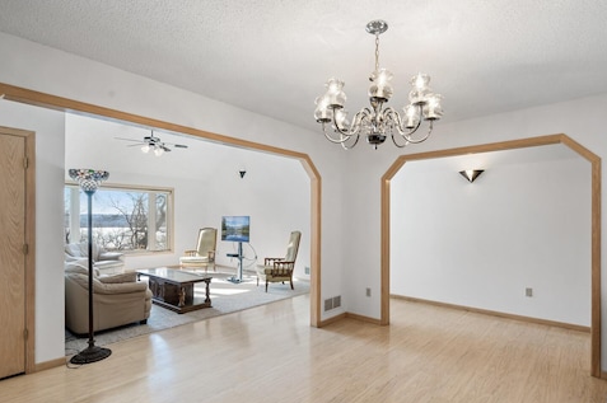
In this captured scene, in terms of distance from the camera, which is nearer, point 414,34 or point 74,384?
point 414,34

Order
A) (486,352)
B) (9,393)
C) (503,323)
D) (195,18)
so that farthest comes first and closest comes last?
1. (503,323)
2. (486,352)
3. (9,393)
4. (195,18)

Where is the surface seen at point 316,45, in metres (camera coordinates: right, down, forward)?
(0.10, -1.07, 2.37)

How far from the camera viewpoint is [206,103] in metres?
3.50

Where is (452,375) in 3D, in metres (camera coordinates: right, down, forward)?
(1.41, 1.64, 2.99)

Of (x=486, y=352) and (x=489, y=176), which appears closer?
(x=486, y=352)

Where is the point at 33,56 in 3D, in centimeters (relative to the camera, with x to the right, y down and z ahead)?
(-184, -99, 250)

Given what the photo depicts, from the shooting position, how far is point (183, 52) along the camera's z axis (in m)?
2.58

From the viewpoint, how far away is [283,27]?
85.8 inches

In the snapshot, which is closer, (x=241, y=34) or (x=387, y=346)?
(x=241, y=34)

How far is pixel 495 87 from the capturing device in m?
3.00

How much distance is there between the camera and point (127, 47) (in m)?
2.54

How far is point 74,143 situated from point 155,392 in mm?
6077

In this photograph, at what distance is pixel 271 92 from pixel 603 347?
3970mm

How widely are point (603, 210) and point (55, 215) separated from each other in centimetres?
534

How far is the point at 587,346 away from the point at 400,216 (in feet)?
10.4

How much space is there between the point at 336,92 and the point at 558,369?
3.39m

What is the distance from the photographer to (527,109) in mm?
3513

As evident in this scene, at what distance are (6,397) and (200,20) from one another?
3.32 meters

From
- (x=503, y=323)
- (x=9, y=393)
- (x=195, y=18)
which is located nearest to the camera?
(x=195, y=18)

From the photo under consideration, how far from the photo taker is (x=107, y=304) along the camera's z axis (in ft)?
14.1

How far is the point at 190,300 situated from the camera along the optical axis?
18.0 feet

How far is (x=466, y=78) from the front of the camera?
9.32 feet
